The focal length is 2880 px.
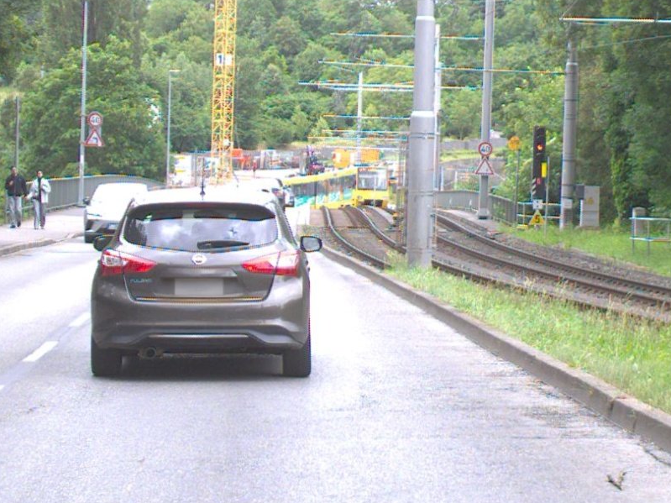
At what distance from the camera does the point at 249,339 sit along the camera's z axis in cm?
2197

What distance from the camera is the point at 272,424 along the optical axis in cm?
1932

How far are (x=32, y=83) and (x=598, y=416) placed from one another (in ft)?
140

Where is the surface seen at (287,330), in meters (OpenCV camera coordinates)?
(-0.36, 0.60, 21.96)

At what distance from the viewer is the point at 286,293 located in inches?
867

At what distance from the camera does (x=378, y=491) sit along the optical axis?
15.2m

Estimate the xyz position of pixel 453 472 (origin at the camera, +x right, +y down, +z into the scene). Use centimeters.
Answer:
(66, 124, 1627)

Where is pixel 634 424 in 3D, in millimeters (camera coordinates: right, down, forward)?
(1988, 1142, 19155)

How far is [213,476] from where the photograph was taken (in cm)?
1581

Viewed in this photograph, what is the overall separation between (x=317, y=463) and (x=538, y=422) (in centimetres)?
350

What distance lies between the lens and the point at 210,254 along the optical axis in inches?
868

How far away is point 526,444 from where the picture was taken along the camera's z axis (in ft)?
58.9

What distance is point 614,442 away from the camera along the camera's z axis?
18.2 m

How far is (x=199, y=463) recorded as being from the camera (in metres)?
16.5
